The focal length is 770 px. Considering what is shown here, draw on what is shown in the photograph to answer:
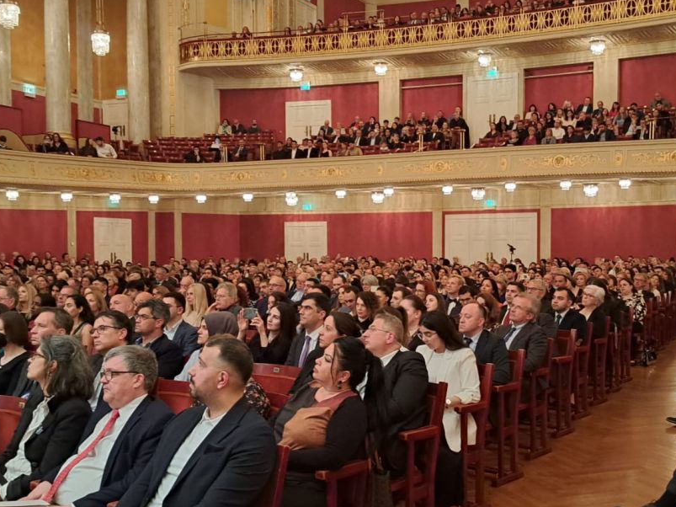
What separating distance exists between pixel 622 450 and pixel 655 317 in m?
5.30

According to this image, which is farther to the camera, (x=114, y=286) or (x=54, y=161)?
(x=54, y=161)

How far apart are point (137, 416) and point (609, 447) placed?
155 inches

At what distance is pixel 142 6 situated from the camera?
21984 mm

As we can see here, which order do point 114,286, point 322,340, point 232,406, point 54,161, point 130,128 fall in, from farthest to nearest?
point 130,128 → point 54,161 → point 114,286 → point 322,340 → point 232,406

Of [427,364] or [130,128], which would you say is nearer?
[427,364]

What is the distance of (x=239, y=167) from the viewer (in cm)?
1991

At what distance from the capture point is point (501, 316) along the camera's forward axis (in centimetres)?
748

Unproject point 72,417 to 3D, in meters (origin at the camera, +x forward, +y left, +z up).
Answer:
(3.29, 1.10, -0.69)

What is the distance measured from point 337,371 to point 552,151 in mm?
14376

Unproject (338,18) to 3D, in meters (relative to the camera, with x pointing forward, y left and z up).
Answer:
(25.89, -0.04, 7.81)

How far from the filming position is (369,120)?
2175 centimetres

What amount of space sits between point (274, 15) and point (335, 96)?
331 centimetres

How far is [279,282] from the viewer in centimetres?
782

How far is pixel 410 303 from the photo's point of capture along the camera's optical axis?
17.4ft

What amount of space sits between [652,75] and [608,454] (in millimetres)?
15897

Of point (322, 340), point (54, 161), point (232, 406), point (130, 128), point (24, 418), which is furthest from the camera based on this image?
point (130, 128)

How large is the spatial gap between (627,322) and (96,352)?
6052 mm

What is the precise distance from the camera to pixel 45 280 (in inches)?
403

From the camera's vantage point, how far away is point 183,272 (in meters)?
13.4

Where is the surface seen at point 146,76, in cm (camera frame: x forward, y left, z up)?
(2221, 533, 496)

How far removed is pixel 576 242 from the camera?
63.4 feet

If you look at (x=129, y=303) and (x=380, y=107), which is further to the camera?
(x=380, y=107)
